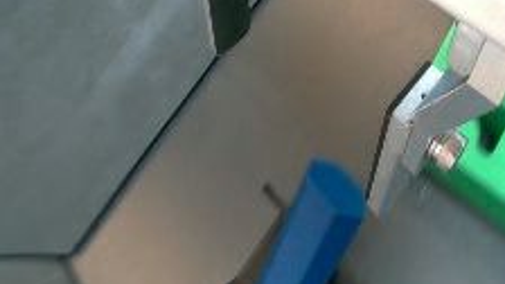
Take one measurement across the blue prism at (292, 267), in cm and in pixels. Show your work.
True size ≈ 4.9 cm
Opposite edges: (269, 257), (328, 283)
Size in pixels = √((328 - 269)² + (283 - 257)²) = 64 px
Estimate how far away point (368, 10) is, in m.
0.408
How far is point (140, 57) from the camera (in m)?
0.412
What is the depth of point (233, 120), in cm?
41.9
